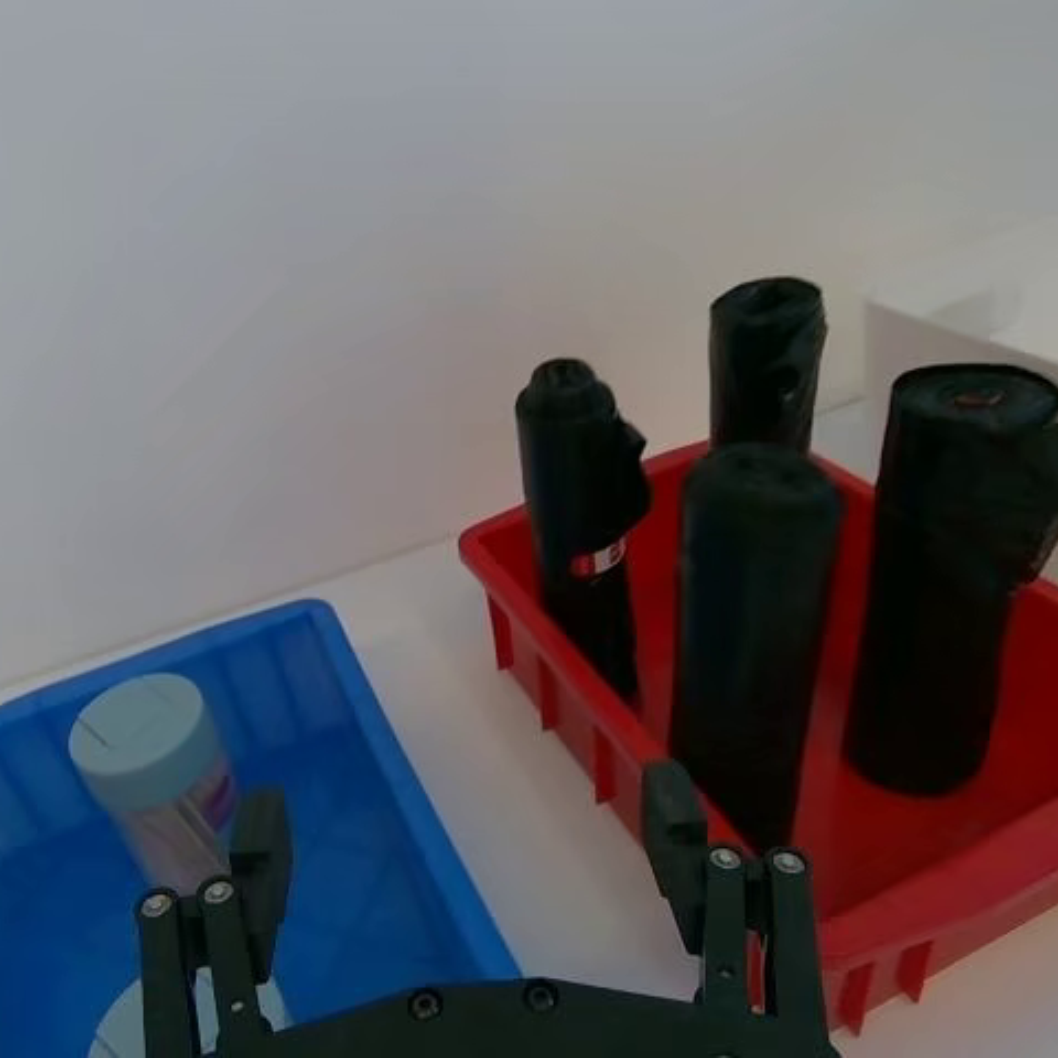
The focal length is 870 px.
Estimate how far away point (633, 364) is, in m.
0.52
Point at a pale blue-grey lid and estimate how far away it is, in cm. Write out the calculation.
Location: (144, 739)
Edges: (78, 769), (208, 716)
Apparent span = √((208 − 78)² + (769 − 716)²) = 140 px
Physical span ≈ 4.6 cm
Distance = focal length × physical span / apparent span = 870 × 4.6 / 140 = 28.6 cm
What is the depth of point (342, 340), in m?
0.44
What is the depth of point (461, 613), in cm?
46.6
